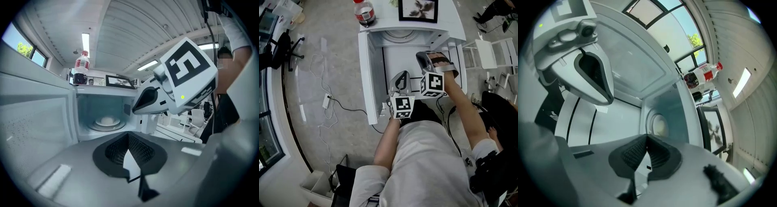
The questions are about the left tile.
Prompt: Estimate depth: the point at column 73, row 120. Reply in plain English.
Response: It's 179 mm away.

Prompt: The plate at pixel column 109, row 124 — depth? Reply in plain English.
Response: I'd estimate 322 mm.

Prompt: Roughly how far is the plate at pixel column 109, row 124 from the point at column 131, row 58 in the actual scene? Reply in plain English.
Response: They're about 2908 mm apart.

